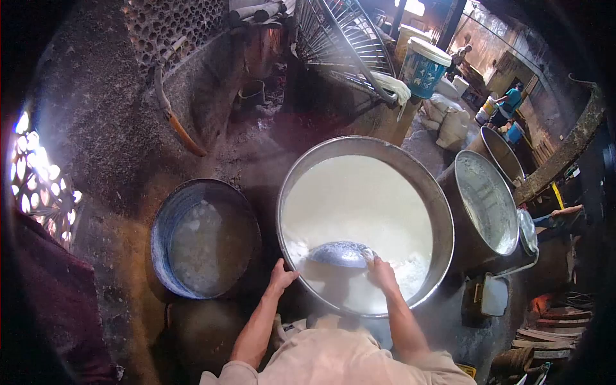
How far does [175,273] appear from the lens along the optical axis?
789 millimetres

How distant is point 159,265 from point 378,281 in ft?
3.117

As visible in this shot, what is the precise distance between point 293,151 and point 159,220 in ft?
3.980

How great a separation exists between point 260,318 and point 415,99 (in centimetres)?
146.6

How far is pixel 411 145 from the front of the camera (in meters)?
2.090

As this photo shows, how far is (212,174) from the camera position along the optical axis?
4.991 ft

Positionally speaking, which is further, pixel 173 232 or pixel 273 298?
pixel 173 232

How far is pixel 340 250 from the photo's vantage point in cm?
63.8

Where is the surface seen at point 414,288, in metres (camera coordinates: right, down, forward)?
(0.417, 0.392, 0.685)

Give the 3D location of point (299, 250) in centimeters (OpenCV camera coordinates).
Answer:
(-6.0, 21.4, 74.1)

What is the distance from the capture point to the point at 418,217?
2.819 ft

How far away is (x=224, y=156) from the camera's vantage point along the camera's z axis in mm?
1613

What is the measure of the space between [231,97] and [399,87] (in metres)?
1.521

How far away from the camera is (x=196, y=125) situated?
121.5cm

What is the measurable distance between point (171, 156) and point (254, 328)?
1.082 meters

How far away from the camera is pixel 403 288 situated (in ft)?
2.240

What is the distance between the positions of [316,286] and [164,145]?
42.45 inches

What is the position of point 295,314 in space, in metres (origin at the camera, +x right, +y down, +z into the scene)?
(-0.067, 0.404, 0.575)

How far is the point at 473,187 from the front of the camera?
1.274 metres
